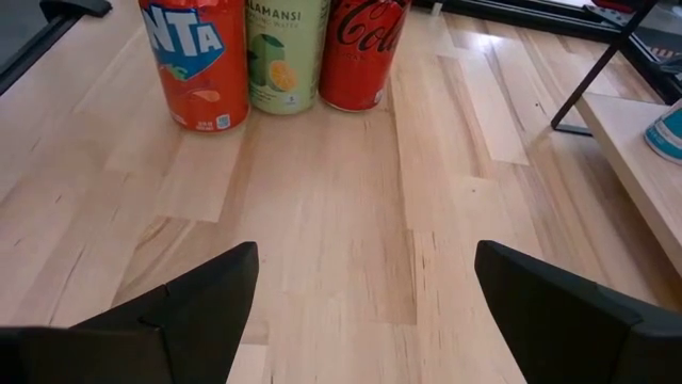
the way the orange Fanta can near (195,27) has to move sideways to be horizontally centred in the shot: right.
The red Coca-Cola can near (366,20), as compared with the orange Fanta can near (195,27), is found further to the right in the image.
Horizontal direction the green Calamansi can near (285,22) must be moved in the image to align with the gripper: right.
